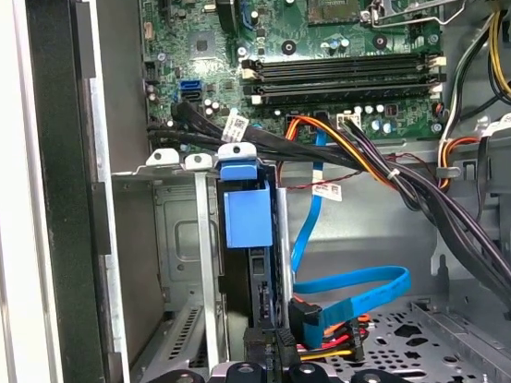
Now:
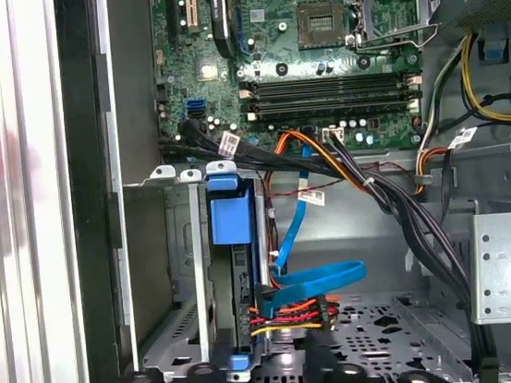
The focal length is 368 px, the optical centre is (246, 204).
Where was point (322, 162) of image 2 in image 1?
[339, 152]
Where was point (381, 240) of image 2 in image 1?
[395, 240]
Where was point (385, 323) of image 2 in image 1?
[407, 333]
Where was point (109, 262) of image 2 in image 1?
[93, 270]
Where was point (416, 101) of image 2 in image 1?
[440, 84]
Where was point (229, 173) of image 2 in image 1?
[248, 159]
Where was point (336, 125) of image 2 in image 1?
[352, 111]
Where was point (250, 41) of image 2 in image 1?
[254, 14]
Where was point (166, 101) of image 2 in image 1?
[156, 81]
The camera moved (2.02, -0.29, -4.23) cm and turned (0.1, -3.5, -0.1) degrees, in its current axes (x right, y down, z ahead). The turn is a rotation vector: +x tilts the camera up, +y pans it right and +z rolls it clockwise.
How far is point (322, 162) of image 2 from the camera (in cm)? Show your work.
In image 1: (339, 152)
Lens distortion: small
Without the rotation = (339, 152) rotated by (-0.1, 3.5, 0.1) degrees = (363, 152)
Parallax in x = 363 − 322 = 41 px
Pixels from centre = 363 − 246 = 117 px
Depth = (focal length × move right − pixels from centre × move ahead) ÷ parallax = (368 × 2.02 − 117 × (-4.23)) ÷ 41 = (743.36 − (-494.91)) ÷ 41 = 1238.27 ÷ 41 = 30.2 cm
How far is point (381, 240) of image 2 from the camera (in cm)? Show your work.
In image 1: (395, 240)
Lens distortion: small
Without the rotation = (395, 240) rotated by (-0.1, 3.5, 0.1) degrees = (422, 242)
Parallax in x = 422 − 381 = 41 px
Pixels from centre = 422 − 246 = 176 px
Depth = (focal length × move right − pixels from centre × move ahead) ÷ parallax = (368 × 2.02 − 176 × (-4.23)) ÷ 41 = (743.36 − (-744.48)) ÷ 41 = 1487.84 ÷ 41 = 36.3 cm
